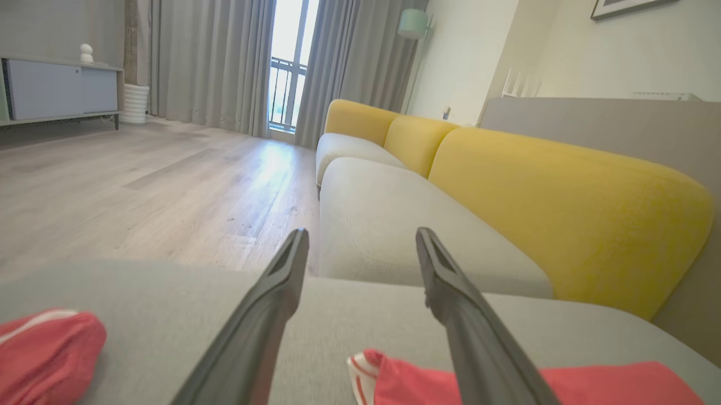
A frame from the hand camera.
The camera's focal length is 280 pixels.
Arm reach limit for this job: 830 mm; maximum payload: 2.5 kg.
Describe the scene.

A living room has a sofa with light grey seats and yellow backs, a pale wood floor and grey curtains by a window. Two dark gripper fingers reach over a grey cushioned surface with red fabric items on it. A low cabinet stands at the far left.

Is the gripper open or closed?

Open

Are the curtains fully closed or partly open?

Partly open

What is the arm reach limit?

The arm reach limit is 830 mm.

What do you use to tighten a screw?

A screwdriver

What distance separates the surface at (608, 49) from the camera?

1.26 m

